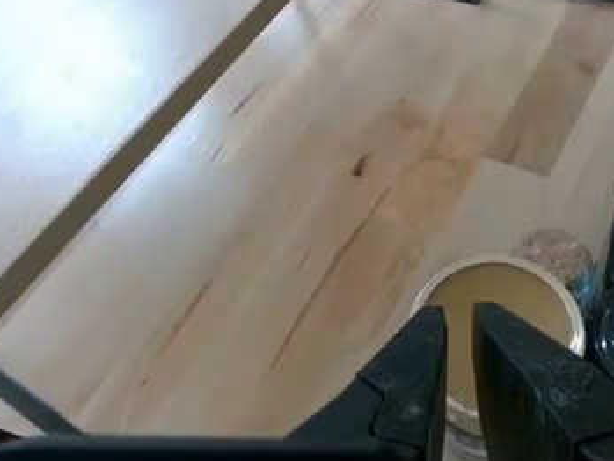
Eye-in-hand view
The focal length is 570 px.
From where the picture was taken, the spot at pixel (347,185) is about 374 mm away.
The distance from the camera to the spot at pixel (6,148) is 243 mm.
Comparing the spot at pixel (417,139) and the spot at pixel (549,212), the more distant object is the spot at pixel (417,139).
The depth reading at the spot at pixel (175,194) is 412 mm.
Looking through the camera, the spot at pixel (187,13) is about 262 mm away.
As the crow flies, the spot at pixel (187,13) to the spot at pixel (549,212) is 221 mm.
